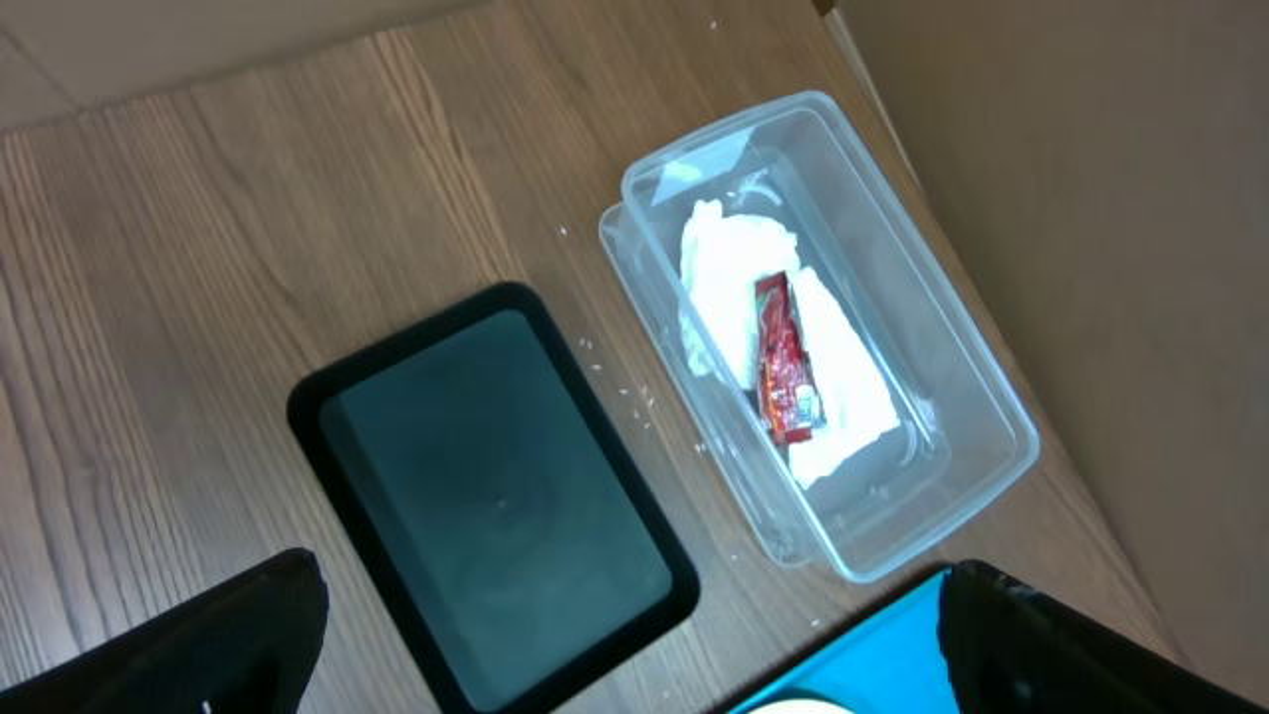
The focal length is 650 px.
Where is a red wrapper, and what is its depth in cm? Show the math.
Pixel: (790, 407)
Edge pixels: (757, 283), (799, 440)
Apparent size = sqrt((799 - 757)^2 + (440 - 283)^2) = 163 px
Physical size: about 12.8 cm
Distance = focal length * physical size / apparent size = 650 * 12.8 / 163 = 51.0 cm
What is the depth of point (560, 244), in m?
0.519
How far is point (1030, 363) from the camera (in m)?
0.584
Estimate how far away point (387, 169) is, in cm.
50.1
